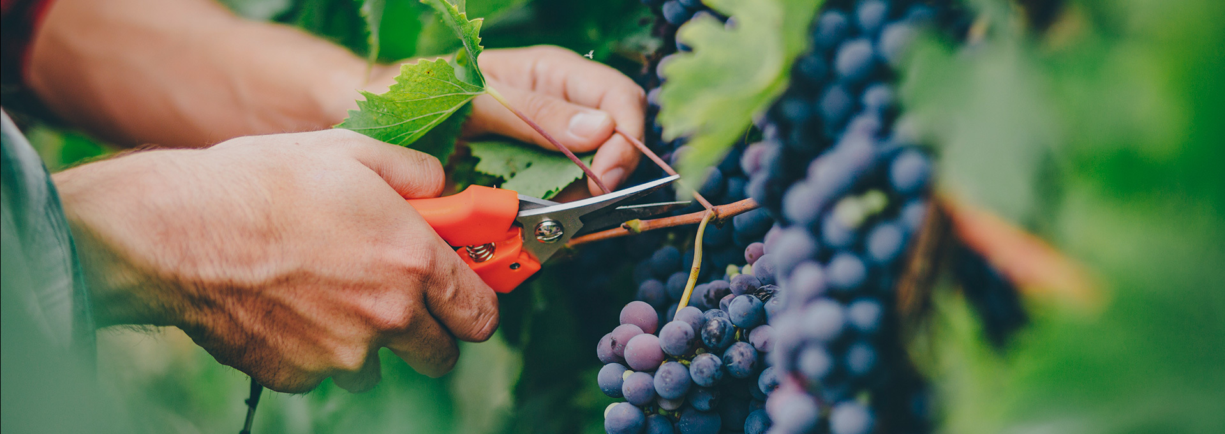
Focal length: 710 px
(1) Estimate the distance from the camera to the pruning shears at (526, 224). Report lengths in cm. Number only.
Solution: 22.4
(2) The pruning shears at (526, 224) from the green leaf at (415, 107), distance, in cm? Number only.
Solution: 4.9
(3) How far does the camera sit from the green leaf at (415, 107), in cm? Number only.
Solution: 21.6
